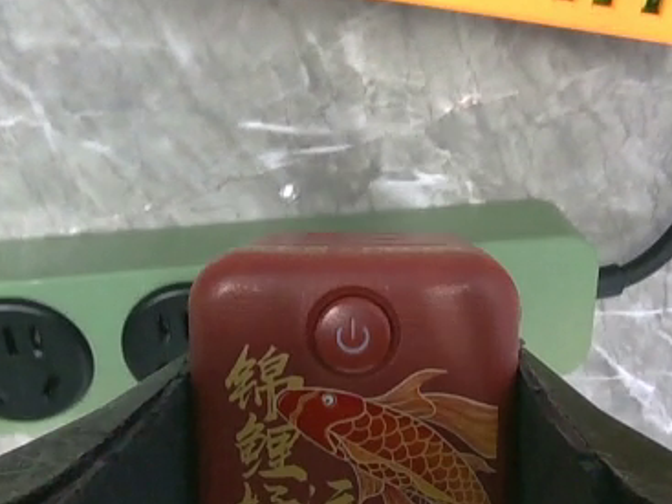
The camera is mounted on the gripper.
The distance from point (370, 424) to the green power strip at (55, 277) is 10.1 centimetres.
Of the plug at (354, 405) and the green power strip at (55, 277), the shallower in depth is the plug.
The depth gap between point (249, 405) and the farther point (138, 21) is 6.6 centimetres.
The distance between the lens and point (489, 217) is 20.5 centimetres.
Point (138, 21) and the plug at (354, 405) sit about 12.0 centimetres from each other.
The distance separating point (544, 431) and point (588, 407) is roughly 0.8 centimetres.
